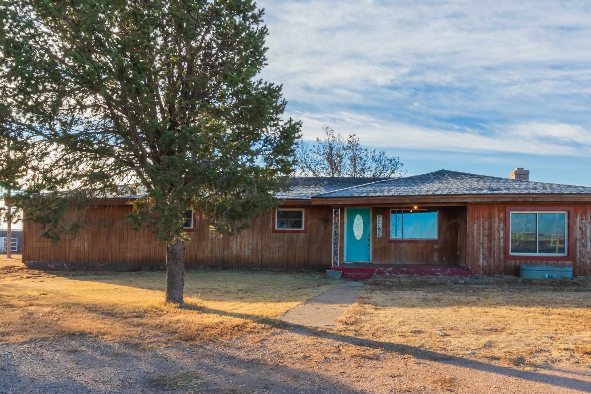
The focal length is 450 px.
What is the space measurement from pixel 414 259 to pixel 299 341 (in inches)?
400

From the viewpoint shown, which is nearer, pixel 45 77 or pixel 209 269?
pixel 45 77

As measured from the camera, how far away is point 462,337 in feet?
20.4

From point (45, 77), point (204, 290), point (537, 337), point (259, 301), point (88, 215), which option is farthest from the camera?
point (88, 215)

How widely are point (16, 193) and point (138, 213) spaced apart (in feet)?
7.21

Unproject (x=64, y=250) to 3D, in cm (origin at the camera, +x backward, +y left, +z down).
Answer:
(-1776, 876, 211)

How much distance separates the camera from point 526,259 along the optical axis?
532 inches

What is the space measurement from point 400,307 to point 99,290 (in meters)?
7.79

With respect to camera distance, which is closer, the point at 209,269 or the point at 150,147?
the point at 150,147

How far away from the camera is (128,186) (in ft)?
30.0

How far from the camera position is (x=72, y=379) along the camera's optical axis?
4612mm

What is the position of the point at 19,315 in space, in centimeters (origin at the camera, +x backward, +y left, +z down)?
(-813, 482, 210)

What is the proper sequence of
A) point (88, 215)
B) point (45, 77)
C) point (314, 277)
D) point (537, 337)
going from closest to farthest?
1. point (537, 337)
2. point (45, 77)
3. point (314, 277)
4. point (88, 215)

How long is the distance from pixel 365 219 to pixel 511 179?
5512 mm

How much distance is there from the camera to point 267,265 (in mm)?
16576

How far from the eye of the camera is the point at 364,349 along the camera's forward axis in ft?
18.6

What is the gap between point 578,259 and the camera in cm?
1337

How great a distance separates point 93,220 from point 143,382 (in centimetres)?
1443

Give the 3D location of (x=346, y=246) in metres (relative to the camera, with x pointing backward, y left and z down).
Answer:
(-15.89, -1.83, 1.77)

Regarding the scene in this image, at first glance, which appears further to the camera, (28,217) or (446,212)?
(446,212)

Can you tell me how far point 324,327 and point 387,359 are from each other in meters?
1.93

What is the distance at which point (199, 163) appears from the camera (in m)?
8.03

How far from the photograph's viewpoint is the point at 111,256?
17.6 metres
